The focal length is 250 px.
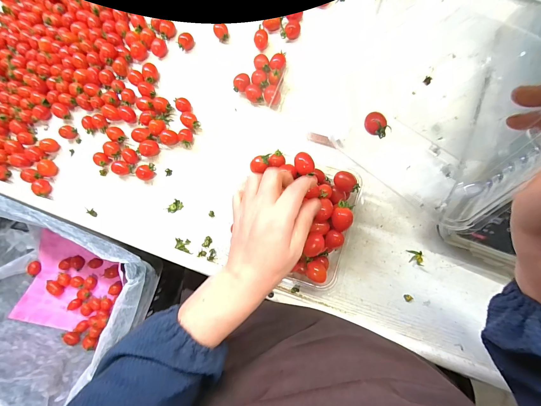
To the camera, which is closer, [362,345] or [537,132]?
[537,132]

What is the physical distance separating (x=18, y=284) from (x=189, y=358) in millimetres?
635

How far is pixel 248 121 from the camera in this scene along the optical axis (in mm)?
434

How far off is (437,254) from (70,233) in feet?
1.932

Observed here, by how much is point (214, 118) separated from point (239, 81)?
0.244 feet

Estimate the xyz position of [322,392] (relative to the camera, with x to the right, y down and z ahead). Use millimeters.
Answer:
(39, 143, 191)

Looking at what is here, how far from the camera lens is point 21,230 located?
59.2 cm

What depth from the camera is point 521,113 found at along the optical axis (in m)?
0.201

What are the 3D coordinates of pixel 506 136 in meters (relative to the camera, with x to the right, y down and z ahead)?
(0.203, -0.057, 0.217)

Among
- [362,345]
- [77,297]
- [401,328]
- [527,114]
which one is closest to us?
[527,114]

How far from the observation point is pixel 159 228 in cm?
41.4

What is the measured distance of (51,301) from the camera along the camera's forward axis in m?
0.587

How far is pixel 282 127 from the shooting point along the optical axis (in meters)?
0.427

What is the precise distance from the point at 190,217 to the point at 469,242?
15.82 inches

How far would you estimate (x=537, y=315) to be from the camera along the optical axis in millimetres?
205

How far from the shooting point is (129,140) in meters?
0.450

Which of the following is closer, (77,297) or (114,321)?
(114,321)

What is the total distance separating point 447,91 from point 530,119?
0.064 meters

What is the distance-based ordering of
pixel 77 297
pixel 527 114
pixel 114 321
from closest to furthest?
pixel 527 114, pixel 114 321, pixel 77 297

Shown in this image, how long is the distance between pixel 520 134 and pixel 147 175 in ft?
1.530

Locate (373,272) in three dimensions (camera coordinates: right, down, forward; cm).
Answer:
(15.1, 10.2, 37.0)

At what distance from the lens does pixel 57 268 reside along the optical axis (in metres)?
0.601

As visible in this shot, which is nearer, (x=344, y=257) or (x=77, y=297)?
(x=344, y=257)
